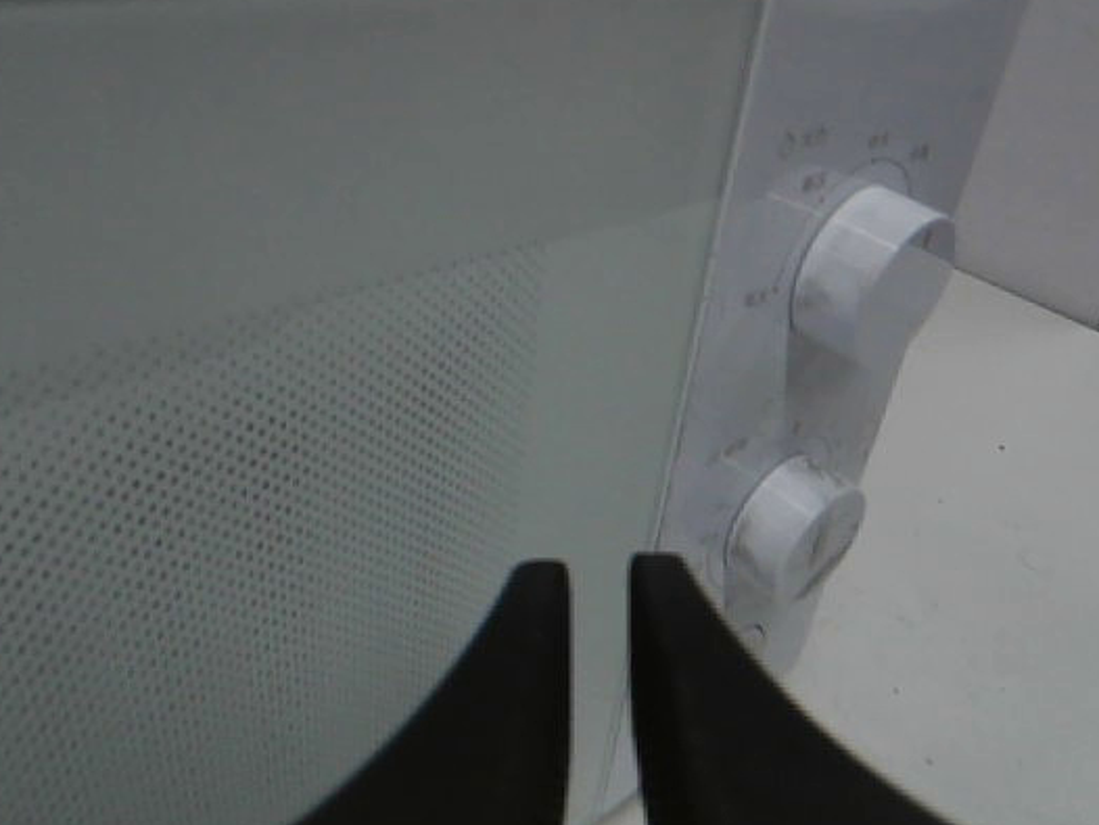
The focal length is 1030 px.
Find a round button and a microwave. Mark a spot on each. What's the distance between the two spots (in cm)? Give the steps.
Round button: at (797, 525), depth ≈ 24.4 cm
Microwave: at (375, 280), depth ≈ 14.0 cm
Gap across the image ≈ 8.9 cm
Depth gap = 24.4 - 14.0 = 10.4 cm
Distance = √(gap across the image² + depth gap²) = √(8.9² + 10.4²) = 13.7 cm
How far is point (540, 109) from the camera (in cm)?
14.8
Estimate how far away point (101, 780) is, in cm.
14.6
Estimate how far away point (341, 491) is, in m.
0.15
